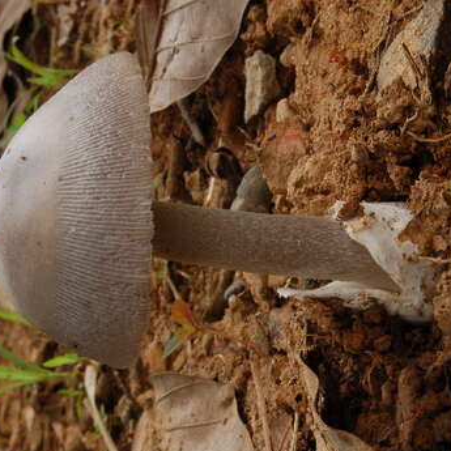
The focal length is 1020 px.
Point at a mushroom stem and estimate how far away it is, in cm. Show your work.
Location: (263, 245)
Endpoints: (156, 226), (391, 279)
Span in the image = sqrt((391 - 156)**2 + (279 - 226)**2) = 241 px
Real span ~ 5.7 cm
Depth = focal length * real span / span in the image = 1020 * 5.7 / 241 = 24.1 cm
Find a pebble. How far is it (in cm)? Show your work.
Location: (259, 84)
Endpoints: (247, 122), (263, 51)
Span in the image = sqrt((263 - 247)**2 + (122 - 51)**2) = 73 px
Real span ~ 2.0 cm
Depth = focal length * real span / span in the image = 1020 * 2.0 / 73 = 27.9 cm
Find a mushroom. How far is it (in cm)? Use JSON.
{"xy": [116, 221], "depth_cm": 21.3}
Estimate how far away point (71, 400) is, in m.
0.335
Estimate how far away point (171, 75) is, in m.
0.301
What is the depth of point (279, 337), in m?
0.268
